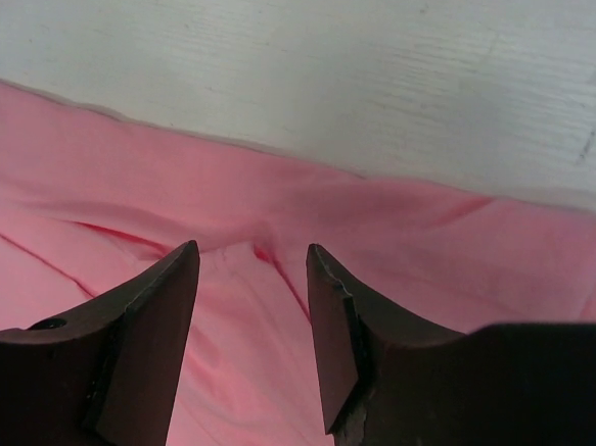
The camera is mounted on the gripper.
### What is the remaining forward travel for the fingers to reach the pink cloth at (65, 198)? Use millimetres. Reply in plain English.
The along-axis distance from the fingertips to the pink cloth at (65, 198) works out to 102mm.

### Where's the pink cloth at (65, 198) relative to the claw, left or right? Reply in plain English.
Relative to my fingers, the pink cloth at (65, 198) is on my left.

